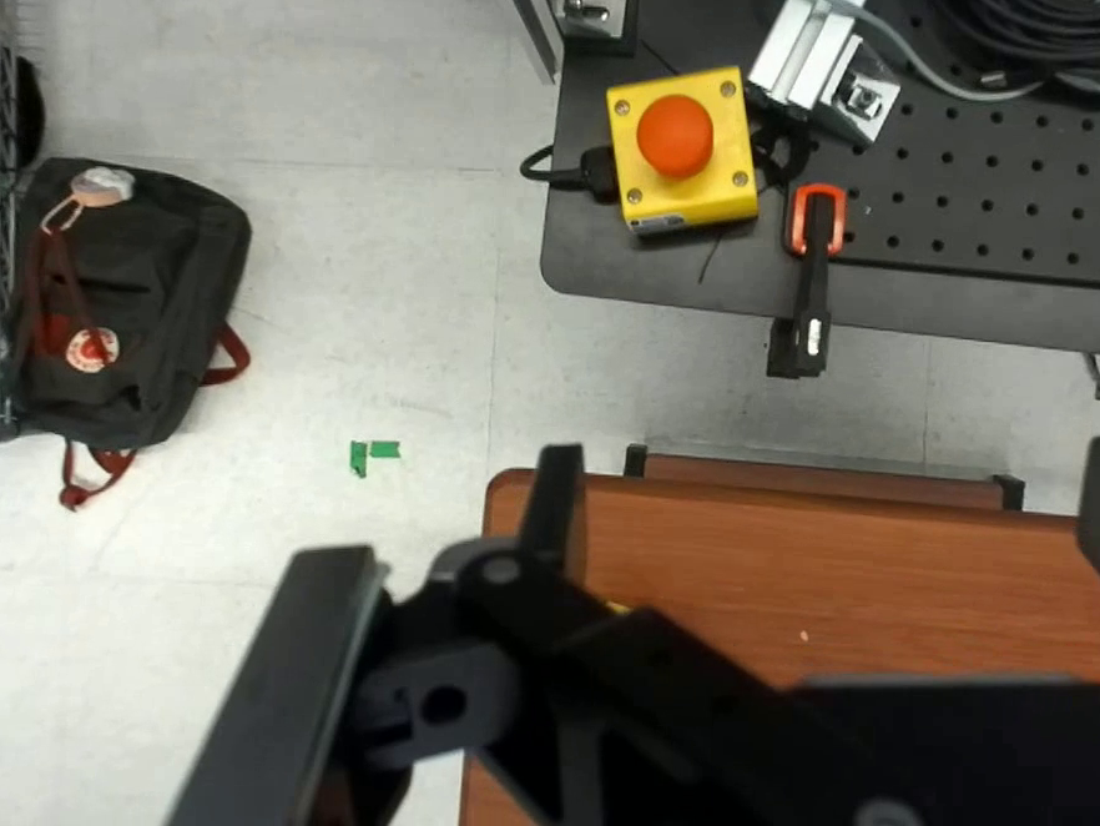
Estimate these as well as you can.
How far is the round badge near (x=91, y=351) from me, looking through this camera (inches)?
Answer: 48.2in
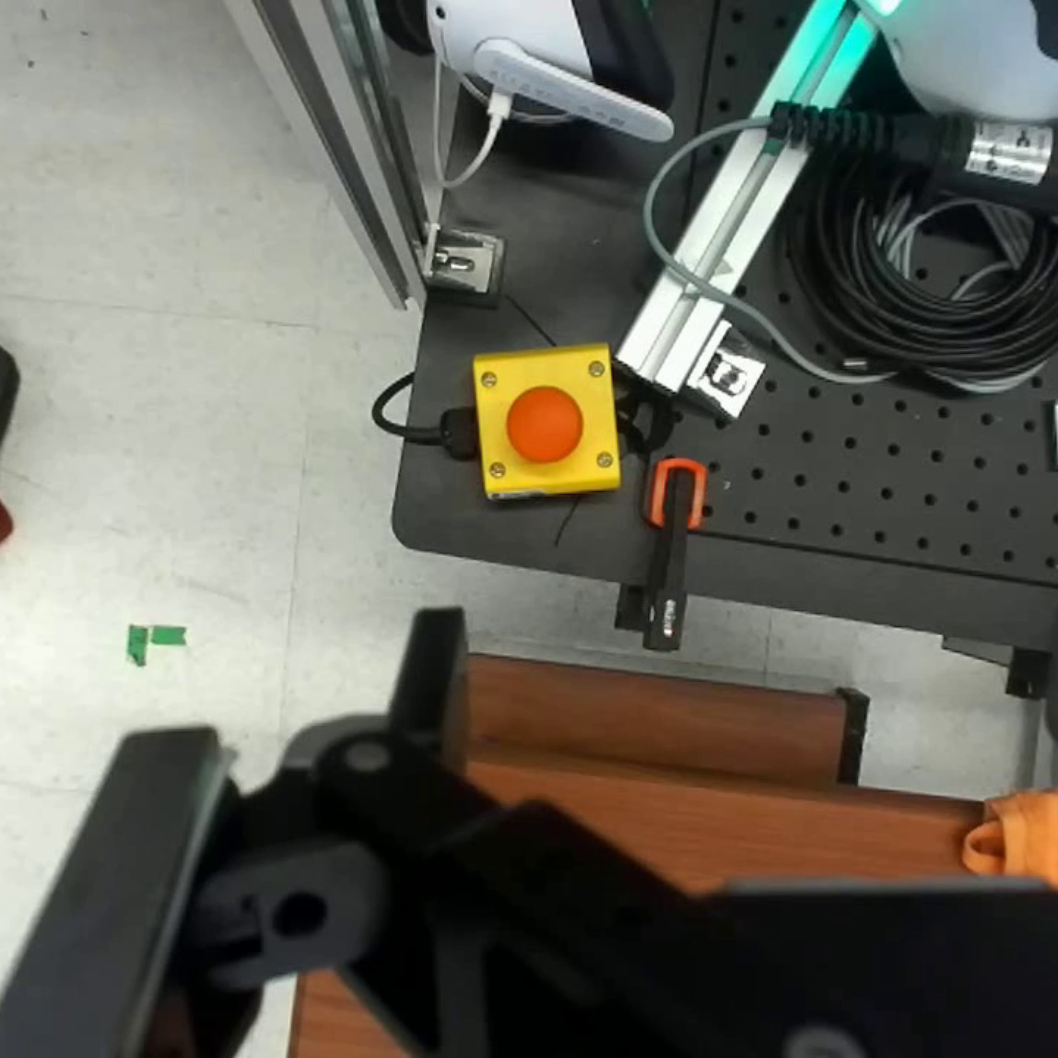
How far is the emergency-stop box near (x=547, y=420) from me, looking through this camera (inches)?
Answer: 21.2in
